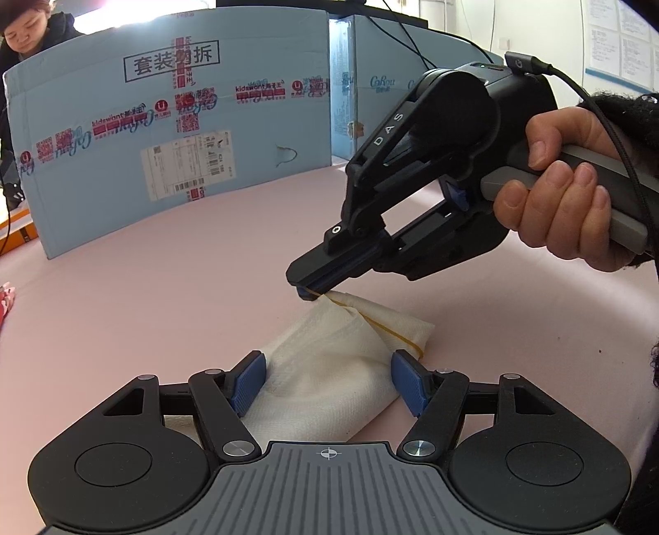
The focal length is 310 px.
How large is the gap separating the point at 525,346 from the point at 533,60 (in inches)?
6.67

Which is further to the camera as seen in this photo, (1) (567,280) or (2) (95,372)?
(1) (567,280)

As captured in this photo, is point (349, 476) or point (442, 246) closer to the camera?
point (349, 476)

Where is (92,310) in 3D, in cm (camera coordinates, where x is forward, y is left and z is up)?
(20.4, 20.3, -2.1)

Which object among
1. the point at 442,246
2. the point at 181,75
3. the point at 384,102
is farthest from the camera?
the point at 384,102

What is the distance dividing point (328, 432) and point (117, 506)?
8.8 cm

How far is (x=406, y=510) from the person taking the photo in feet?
0.141

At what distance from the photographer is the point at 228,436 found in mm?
65

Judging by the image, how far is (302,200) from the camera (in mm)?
370

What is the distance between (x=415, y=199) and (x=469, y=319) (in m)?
0.219

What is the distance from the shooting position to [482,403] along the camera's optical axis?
8.4cm

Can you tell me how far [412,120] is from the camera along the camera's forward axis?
121 mm

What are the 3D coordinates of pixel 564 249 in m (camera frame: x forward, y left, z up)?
(0.104, -0.100, 0.015)

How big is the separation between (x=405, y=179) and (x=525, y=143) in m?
0.065

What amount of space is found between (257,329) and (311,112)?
0.373 metres

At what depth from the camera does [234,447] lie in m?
0.061

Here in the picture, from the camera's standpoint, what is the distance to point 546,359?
0.157m

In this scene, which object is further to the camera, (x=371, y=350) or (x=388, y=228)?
(x=388, y=228)

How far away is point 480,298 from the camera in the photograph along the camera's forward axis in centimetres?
20.9

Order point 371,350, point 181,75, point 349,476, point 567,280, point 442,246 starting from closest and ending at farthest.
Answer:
1. point 349,476
2. point 371,350
3. point 442,246
4. point 567,280
5. point 181,75

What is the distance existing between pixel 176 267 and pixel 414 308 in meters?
0.204

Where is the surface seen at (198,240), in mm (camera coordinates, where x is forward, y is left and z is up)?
(293, 136, 46)

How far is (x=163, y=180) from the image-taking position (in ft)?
1.147
